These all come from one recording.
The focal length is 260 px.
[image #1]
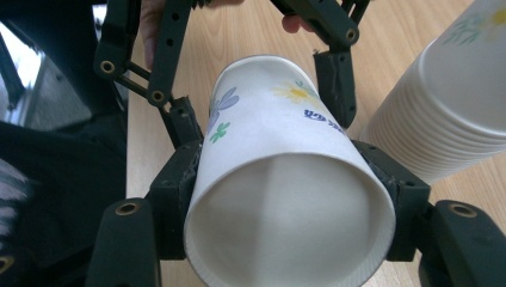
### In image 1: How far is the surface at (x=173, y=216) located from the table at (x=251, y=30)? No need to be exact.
About 28 cm

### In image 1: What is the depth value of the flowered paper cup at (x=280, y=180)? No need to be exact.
About 7 cm

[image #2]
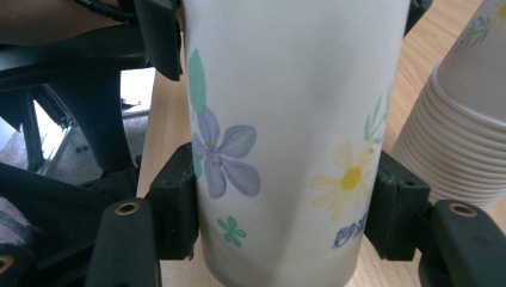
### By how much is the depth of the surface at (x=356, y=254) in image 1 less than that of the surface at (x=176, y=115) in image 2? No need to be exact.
22 cm

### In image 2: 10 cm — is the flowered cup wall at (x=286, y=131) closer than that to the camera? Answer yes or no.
Yes

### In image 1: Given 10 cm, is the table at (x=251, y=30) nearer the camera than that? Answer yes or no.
No

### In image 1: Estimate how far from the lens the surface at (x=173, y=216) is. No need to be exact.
About 7 cm

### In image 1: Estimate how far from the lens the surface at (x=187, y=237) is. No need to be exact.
About 7 cm

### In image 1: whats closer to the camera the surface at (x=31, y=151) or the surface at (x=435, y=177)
The surface at (x=435, y=177)

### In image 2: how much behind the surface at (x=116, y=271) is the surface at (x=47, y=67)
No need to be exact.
About 29 cm

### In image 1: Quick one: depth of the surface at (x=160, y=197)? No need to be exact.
About 7 cm

